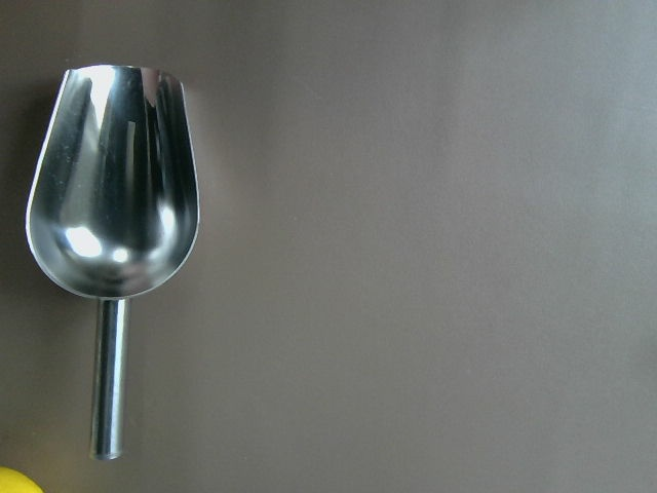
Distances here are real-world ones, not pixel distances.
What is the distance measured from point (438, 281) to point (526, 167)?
0.105m

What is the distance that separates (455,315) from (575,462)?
162 mm

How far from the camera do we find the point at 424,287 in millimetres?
348

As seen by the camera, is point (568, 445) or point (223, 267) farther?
point (568, 445)

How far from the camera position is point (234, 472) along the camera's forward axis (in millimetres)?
348

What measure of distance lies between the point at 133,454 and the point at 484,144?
33.4cm

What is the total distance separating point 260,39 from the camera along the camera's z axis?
12.41 inches

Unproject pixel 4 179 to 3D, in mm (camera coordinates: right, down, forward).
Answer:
(-211, -43, 307)

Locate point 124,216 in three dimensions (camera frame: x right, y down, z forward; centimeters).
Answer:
(-13.0, -1.8, 30.0)

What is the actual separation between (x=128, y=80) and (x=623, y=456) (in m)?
0.466

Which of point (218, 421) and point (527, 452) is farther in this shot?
point (527, 452)

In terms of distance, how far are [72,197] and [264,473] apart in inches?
9.22

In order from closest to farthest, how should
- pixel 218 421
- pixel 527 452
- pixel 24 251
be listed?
pixel 24 251, pixel 218 421, pixel 527 452

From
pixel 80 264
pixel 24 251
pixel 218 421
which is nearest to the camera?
pixel 80 264

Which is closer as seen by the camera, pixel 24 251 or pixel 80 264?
pixel 80 264

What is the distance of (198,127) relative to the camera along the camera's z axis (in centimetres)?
31.8

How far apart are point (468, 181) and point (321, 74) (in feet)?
0.421

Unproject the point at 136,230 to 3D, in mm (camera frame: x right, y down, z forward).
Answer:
(-123, -9, 302)

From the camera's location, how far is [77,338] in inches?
12.77

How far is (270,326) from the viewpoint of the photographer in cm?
33.8

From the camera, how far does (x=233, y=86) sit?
1.040 ft

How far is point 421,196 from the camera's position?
0.340 meters

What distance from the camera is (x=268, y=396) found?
344mm
